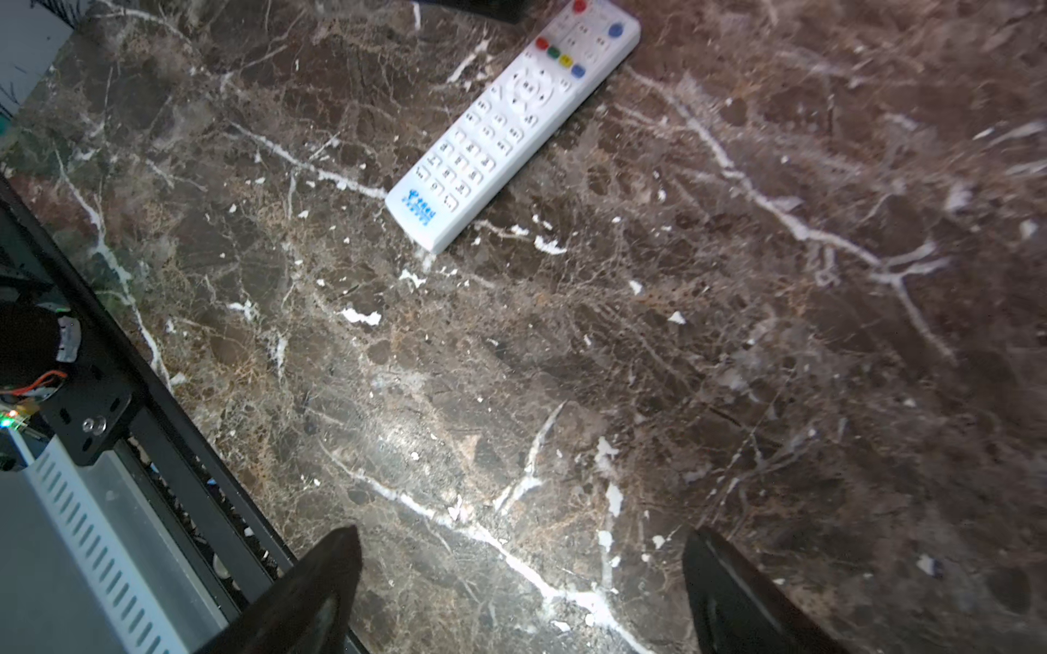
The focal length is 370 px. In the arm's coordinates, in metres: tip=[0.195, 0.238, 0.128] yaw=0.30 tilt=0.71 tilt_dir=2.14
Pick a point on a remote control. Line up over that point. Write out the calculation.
Remote control: pixel (569, 60)
Spot straight below the gripper: (562, 479)
Offset right in the image ≈ 0.014 m
Offset up in the image ≈ 0.234 m
Image right, in the arm's axes = (cos(yaw), sin(yaw)) = (cos(0.30), sin(0.30)) = (0.955, 0.296)
Image up, in the arm's axes = (-sin(yaw), cos(yaw)) = (-0.296, 0.955)
Move = offset right × image right + offset up × image up = 0.014 × (0.955, 0.296) + 0.234 × (-0.296, 0.955) = (-0.056, 0.228) m
New position = tip + move = (0.195, 0.238) + (-0.056, 0.228) = (0.139, 0.466) m
Distance to move = √((-0.056)² + 0.228²) = 0.235 m
Already lined up (within 0.02 m)? 0.235 ≥ 0.02, so no
